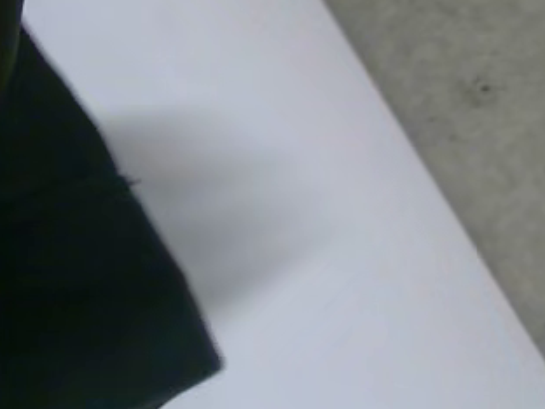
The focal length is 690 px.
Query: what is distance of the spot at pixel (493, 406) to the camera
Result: Estimated at 42.9 cm.
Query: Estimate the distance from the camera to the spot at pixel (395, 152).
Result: Around 53.0 cm.
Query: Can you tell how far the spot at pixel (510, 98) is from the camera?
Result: 52.5 cm from the camera.
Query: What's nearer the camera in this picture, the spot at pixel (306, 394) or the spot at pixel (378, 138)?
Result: The spot at pixel (306, 394) sits closer.
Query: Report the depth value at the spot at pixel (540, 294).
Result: Looks like 54.3 cm.
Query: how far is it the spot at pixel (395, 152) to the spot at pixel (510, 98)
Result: Estimated: 10.3 cm.
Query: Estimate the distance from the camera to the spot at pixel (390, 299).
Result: It's roughly 39.5 cm from the lens.
